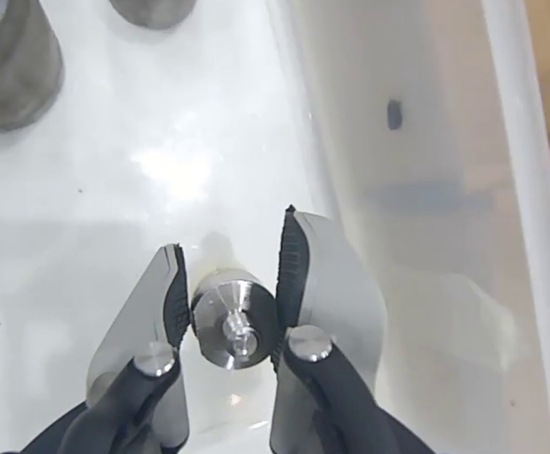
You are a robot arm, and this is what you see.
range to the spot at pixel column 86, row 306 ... 16.8cm
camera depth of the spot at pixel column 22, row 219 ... 16.0cm
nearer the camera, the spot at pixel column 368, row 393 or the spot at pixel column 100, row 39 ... the spot at pixel column 368, row 393
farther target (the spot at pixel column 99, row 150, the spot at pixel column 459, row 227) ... the spot at pixel column 99, row 150
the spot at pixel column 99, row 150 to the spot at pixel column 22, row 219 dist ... 4.0cm
